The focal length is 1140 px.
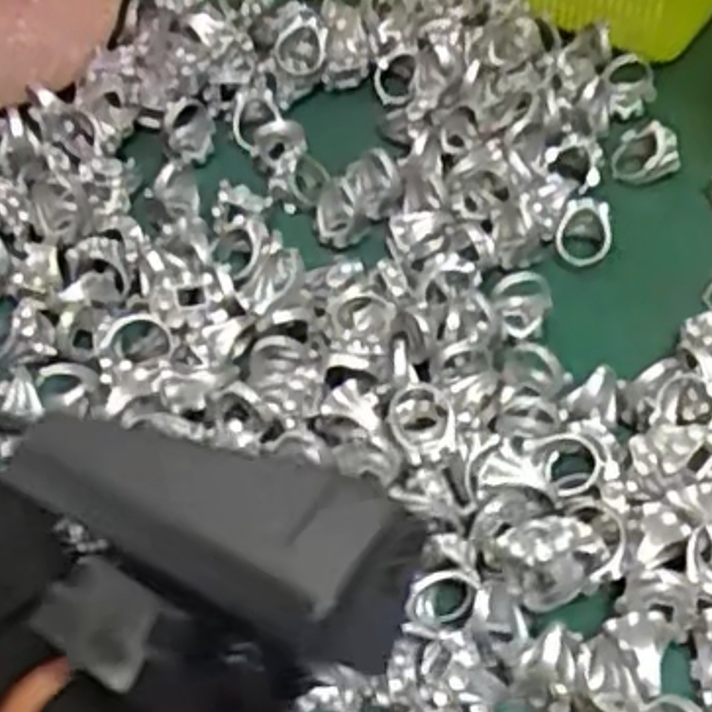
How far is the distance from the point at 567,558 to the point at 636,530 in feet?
0.111

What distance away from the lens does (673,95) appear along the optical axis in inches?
20.35

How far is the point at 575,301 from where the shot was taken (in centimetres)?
44.4

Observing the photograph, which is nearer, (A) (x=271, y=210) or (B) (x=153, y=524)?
(B) (x=153, y=524)

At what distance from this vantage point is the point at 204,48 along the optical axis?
481 mm

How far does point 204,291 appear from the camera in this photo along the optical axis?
0.391 meters

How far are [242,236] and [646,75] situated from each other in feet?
0.648

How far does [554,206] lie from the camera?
1.455 ft

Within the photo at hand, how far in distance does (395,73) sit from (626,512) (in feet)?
0.802

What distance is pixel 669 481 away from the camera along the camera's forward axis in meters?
0.358

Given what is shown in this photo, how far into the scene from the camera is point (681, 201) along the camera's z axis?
1.574 ft

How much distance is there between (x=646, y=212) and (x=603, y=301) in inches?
1.86

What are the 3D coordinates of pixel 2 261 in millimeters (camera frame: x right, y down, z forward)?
(-124, -32, 403)

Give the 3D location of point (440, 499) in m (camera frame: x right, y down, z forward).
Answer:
(0.026, 0.044, 0.346)

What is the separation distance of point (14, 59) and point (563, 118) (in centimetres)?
22.6

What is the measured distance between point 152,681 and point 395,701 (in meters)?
0.156

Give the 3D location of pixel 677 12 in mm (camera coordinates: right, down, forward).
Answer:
(137, -144, 508)

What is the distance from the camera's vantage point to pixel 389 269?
16.29 inches

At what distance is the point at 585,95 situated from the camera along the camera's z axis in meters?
0.486
